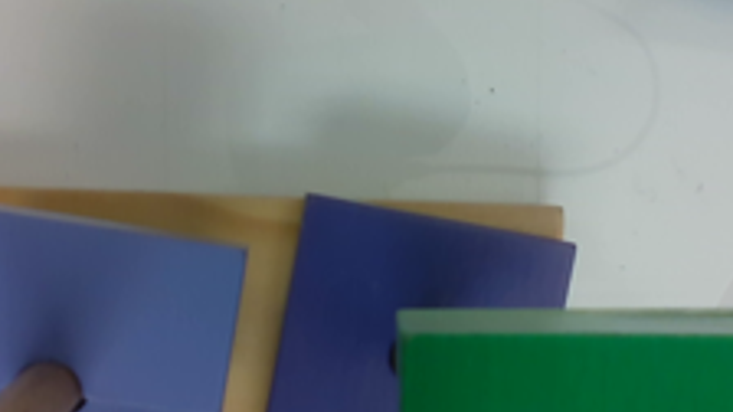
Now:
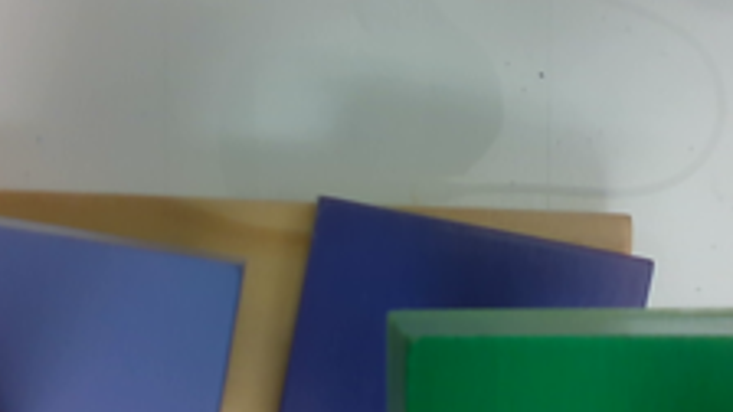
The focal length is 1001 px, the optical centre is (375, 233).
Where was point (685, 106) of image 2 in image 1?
[612, 115]
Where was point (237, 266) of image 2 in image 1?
[241, 251]
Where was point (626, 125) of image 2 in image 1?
[563, 132]
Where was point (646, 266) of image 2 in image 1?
[570, 249]
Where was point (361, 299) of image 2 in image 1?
[340, 277]
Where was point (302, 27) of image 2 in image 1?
[293, 51]
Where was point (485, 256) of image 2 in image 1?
[441, 242]
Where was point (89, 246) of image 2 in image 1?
[128, 238]
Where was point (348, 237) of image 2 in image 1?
[330, 226]
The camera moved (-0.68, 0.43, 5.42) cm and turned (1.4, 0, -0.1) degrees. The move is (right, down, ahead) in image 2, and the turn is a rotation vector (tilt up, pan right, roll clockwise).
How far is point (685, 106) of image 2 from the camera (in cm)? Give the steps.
In image 1: (612, 115)
Lens distortion: small
With the camera's turn undone = (612, 115) rotated by (-1.4, 0, 0.1) degrees = (612, 140)
Parallax in x = 612 − 685 = -73 px
Pixels from centre = 612 − 375 = 237 px
Depth = (focal length × move right − pixels from centre × move ahead) ÷ parallax = (1001 × (-0.68) − 237 × 5.42) ÷ (-73) = (-680.68 − 1284.54) ÷ (-73) = -1965.22 ÷ (-73) = 26.9 cm
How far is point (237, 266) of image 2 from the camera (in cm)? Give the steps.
In image 1: (241, 251)
Lens distortion: small
With the camera's turn undone = (241, 251) rotated by (-1.4, 0, 0.1) degrees = (241, 275)
Parallax in y = 275 − 266 = 9 px, too small to triangulate
Estimated depth ≈ 17.7 cm
